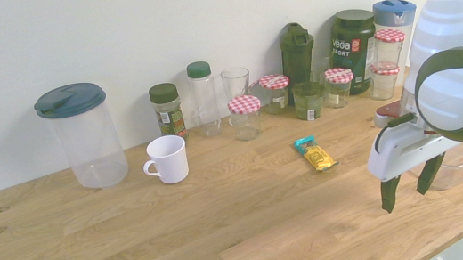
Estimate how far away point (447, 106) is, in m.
0.355
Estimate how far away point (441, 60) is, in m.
0.360
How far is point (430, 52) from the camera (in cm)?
44.5
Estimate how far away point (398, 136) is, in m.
0.490
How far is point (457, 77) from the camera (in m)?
0.342
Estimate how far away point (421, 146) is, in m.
0.530
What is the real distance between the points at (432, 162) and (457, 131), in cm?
25.6
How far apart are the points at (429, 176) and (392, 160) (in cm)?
15.4
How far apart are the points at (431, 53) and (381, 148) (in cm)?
13.9
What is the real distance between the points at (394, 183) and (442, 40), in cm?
22.7
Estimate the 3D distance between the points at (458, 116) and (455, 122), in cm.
0.9
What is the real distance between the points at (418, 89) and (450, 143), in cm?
22.9
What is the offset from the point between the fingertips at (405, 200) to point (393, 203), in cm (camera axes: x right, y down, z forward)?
-3.6, -0.1, -4.1
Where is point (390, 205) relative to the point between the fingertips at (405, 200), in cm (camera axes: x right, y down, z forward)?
-4.0, 0.3, -3.7
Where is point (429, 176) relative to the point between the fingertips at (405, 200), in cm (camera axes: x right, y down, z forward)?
3.7, -4.4, -1.4
